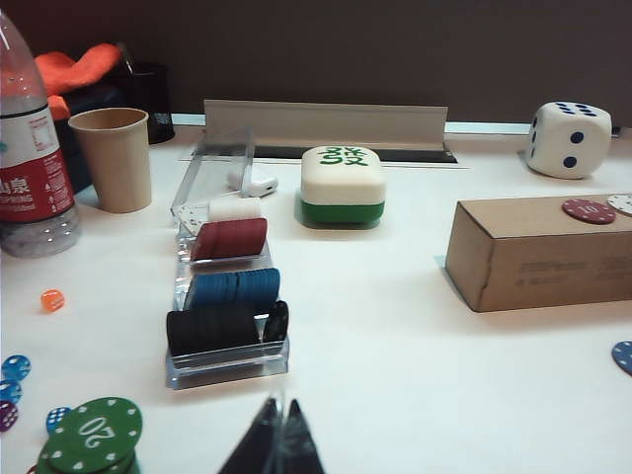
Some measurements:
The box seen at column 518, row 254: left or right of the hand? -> right
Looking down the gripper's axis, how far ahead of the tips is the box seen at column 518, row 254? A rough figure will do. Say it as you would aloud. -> twenty-two centimetres
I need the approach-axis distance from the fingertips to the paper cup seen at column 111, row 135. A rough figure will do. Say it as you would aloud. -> thirty-six centimetres
